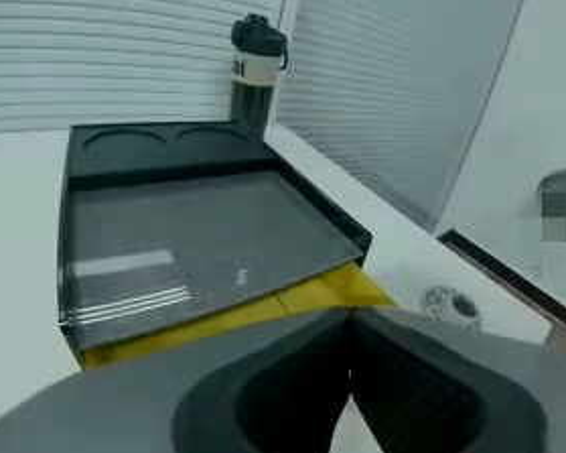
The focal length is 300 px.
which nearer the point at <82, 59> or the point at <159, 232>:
the point at <159, 232>
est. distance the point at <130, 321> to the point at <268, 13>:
54 centimeters
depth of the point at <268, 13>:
48 centimeters
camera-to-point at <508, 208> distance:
113 centimeters
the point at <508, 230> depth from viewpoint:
116 centimeters
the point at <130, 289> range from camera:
18 centimeters
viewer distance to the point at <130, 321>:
16 centimeters
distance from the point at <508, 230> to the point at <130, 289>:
147 centimeters
